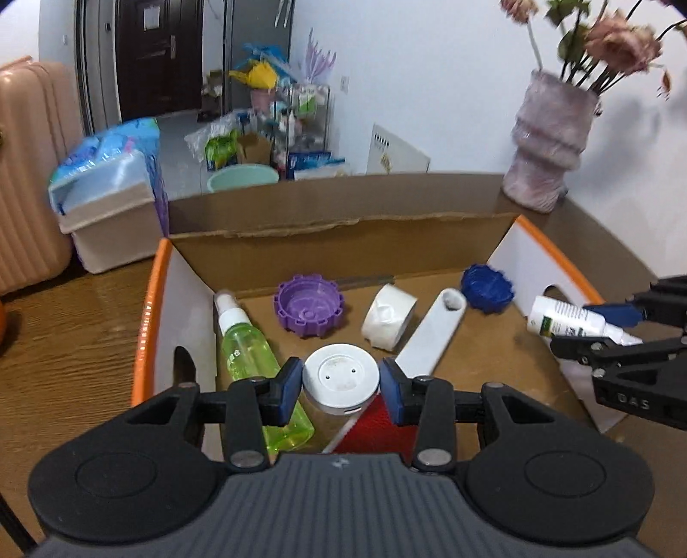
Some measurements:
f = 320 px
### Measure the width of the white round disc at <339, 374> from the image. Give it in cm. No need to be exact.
3 centimetres

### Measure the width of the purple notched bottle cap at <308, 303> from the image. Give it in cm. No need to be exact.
5 centimetres

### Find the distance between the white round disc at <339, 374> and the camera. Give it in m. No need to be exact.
0.13 metres

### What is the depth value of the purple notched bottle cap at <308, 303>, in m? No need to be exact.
0.24 metres

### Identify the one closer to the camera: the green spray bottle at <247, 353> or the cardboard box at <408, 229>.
the green spray bottle

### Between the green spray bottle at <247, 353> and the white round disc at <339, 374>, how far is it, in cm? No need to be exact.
9 centimetres

